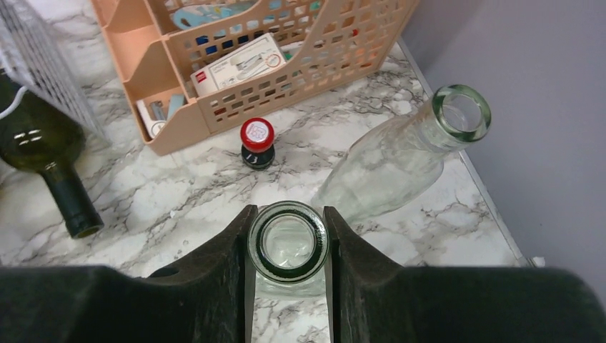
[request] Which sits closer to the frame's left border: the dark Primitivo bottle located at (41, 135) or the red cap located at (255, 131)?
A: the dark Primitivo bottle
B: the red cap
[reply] A
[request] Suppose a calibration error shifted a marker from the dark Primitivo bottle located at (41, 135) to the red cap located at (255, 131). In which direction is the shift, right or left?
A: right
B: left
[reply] A
